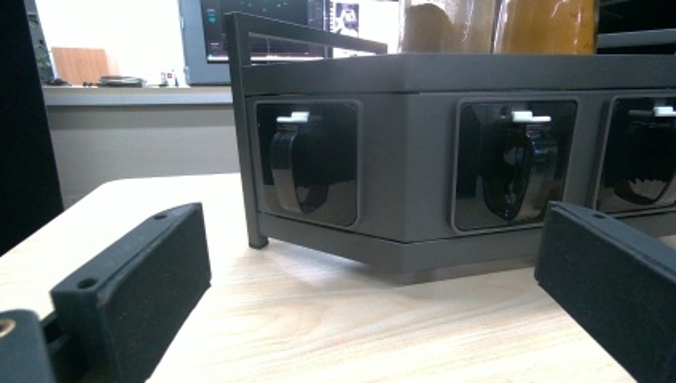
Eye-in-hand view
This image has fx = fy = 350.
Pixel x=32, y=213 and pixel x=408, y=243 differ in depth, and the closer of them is pixel x=408, y=243.
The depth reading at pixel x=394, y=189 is 173 millimeters.
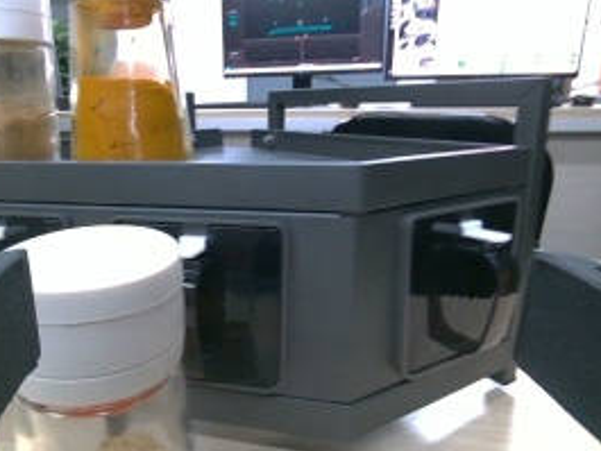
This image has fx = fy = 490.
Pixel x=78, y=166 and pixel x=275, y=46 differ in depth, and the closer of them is pixel x=78, y=166.
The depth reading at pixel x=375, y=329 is 225 millimeters.
